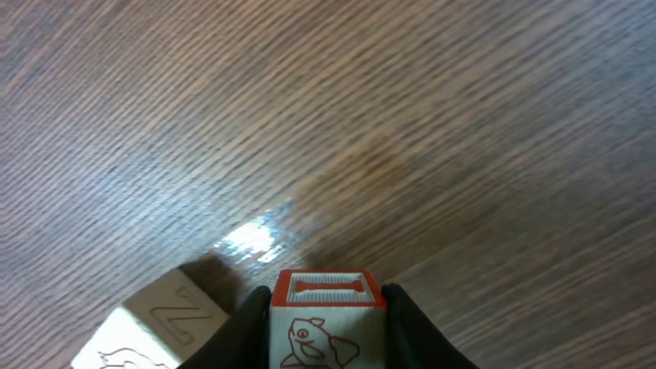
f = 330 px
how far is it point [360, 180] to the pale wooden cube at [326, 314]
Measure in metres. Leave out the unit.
0.047
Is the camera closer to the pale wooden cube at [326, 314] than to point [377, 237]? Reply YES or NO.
YES
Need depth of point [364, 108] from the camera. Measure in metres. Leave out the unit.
0.110
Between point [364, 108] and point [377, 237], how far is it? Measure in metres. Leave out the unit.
0.044
